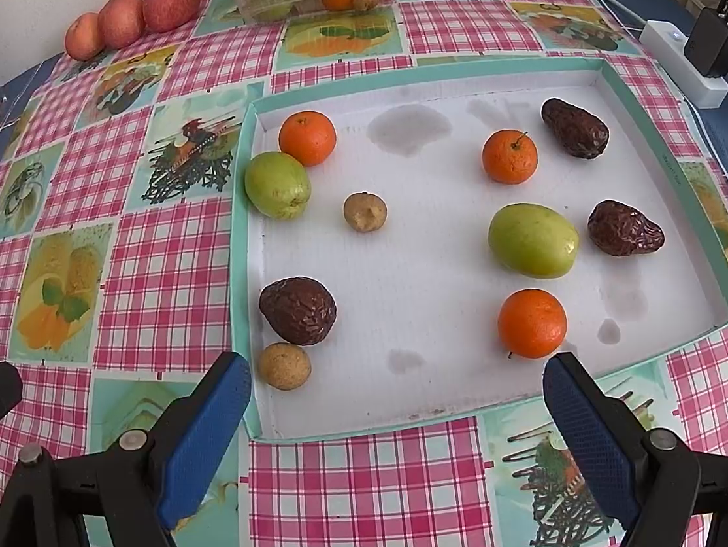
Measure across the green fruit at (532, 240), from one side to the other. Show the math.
True size ≈ 3.7 cm
Edges: (522, 273), (544, 207)
Apparent size = √((544 - 522)² + (273 - 207)²) = 70 px
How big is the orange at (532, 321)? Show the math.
True size ≈ 3.4 cm
Edges: (532, 288), (532, 358)
Apparent size = 358 - 288 = 70 px
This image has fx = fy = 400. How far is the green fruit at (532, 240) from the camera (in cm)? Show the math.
Depth = focal length · true size / apparent size = 400 · 3.7 / 70 = 21.1 cm
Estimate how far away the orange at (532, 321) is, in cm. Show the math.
Depth = focal length · true size / apparent size = 400 · 3.4 / 70 = 19.4 cm
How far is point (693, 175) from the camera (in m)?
0.257
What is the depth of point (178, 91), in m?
0.321
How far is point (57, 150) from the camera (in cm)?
30.9
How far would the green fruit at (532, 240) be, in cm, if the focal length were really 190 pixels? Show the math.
Depth = focal length · true size / apparent size = 190 · 3.7 / 70 = 10.0 cm
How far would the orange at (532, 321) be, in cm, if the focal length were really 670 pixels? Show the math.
Depth = focal length · true size / apparent size = 670 · 3.4 / 70 = 32.5 cm
